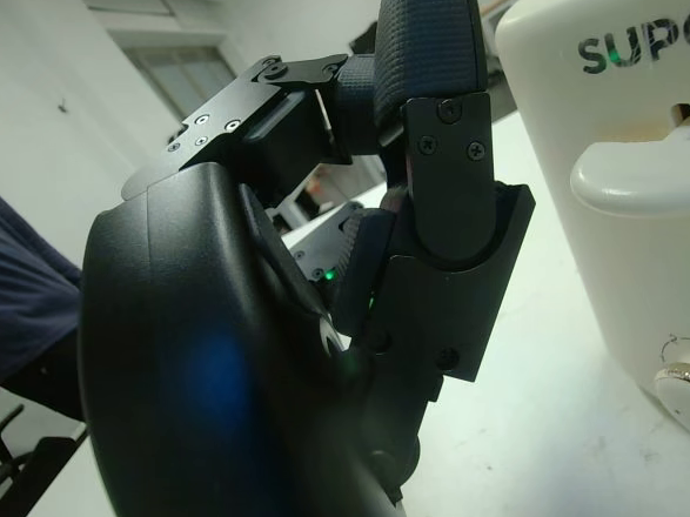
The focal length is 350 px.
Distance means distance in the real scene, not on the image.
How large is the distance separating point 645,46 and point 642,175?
0.071 ft

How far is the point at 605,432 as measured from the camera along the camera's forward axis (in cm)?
13.7

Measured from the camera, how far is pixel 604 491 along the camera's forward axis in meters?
0.123

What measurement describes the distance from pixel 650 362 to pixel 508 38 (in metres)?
0.112

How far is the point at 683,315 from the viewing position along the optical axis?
0.088 metres

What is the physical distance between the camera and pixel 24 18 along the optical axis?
158.7cm

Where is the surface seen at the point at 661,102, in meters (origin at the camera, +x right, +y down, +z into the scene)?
(0.057, -0.028, 0.061)

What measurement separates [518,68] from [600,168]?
31 mm

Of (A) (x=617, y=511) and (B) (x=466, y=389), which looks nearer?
(A) (x=617, y=511)

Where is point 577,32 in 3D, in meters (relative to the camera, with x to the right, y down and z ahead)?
(0.044, -0.043, 0.065)

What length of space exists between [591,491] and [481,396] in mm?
65

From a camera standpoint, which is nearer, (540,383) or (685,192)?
(685,192)

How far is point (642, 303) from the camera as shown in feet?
0.329

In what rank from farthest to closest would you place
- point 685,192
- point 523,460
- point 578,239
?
1. point 523,460
2. point 578,239
3. point 685,192

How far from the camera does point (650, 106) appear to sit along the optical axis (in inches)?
2.49

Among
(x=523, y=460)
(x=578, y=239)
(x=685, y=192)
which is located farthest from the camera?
(x=523, y=460)

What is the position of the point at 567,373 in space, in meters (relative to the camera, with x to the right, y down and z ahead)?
(0.107, 0.055, 0.166)

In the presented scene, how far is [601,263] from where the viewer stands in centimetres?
10.7

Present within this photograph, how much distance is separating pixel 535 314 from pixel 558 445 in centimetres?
8.0

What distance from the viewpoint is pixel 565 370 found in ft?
0.551

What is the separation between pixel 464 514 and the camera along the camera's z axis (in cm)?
14.8

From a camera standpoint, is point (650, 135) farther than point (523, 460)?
No

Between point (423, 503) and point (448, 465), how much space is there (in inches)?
0.80
